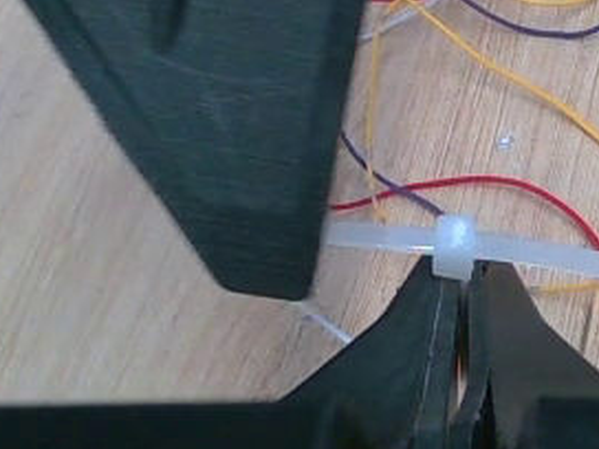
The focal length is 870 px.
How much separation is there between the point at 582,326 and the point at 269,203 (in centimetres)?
14.2

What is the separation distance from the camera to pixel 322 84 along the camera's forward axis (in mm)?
94

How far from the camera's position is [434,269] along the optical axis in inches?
5.15

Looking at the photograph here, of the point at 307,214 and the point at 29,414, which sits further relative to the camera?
the point at 307,214

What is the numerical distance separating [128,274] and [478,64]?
0.490 ft

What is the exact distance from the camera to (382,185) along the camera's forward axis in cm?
28.7

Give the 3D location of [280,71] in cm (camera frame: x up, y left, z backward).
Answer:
(1.7, 0.2, -9.4)

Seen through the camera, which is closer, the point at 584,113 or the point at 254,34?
the point at 254,34

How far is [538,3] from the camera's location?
289 millimetres

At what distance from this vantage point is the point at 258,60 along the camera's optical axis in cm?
9.4

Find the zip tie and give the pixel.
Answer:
(560, 256)

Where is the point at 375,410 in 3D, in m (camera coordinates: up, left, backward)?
(-0.017, -0.007, -0.079)

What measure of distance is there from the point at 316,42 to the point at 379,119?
214mm

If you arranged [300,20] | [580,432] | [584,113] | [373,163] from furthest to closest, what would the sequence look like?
[373,163], [584,113], [300,20], [580,432]

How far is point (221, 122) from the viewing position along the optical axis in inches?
3.86

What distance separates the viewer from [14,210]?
40.0 centimetres

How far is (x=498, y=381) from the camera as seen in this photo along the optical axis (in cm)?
8.6

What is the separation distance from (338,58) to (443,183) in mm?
183
